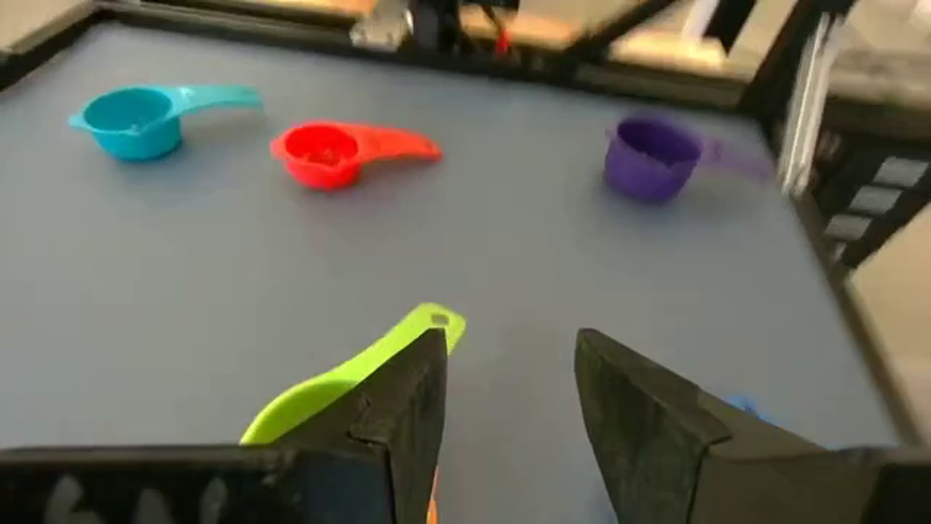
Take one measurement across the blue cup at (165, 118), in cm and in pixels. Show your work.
True span: about 5.6 cm
Edges: (165, 86), (165, 153)
Span in the image = 153 - 86 = 67 px
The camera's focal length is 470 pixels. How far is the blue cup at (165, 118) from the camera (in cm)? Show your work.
Distance = focal length * true span / span in the image = 470 * 5.6 / 67 = 39.3 cm
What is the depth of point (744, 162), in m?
0.451
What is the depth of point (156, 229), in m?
0.332
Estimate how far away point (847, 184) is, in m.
0.526
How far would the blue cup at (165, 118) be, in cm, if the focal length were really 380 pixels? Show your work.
Distance = focal length * true span / span in the image = 380 * 5.6 / 67 = 31.8 cm
